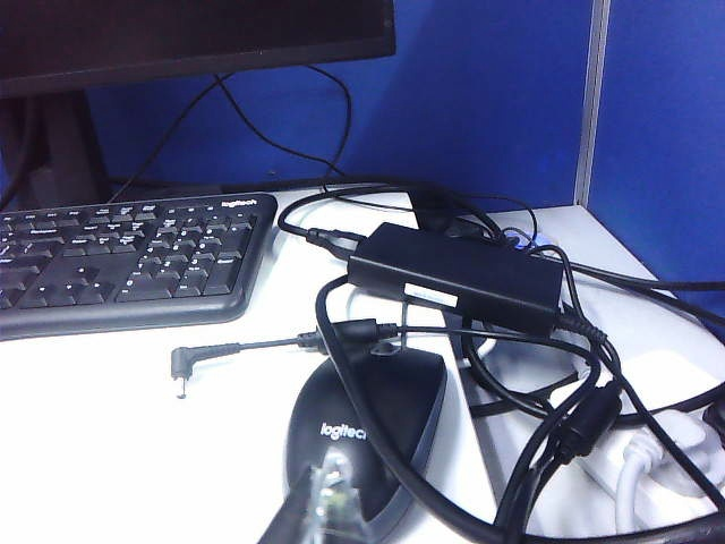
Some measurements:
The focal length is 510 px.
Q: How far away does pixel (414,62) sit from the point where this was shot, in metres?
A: Approx. 0.487 m
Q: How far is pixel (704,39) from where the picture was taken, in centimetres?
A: Approx. 33.6 cm
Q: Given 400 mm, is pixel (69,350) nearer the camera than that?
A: Yes
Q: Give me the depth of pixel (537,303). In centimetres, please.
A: Approx. 29.4 cm
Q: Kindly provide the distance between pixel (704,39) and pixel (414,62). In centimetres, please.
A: Approx. 23.7 cm
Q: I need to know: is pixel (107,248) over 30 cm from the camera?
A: Yes
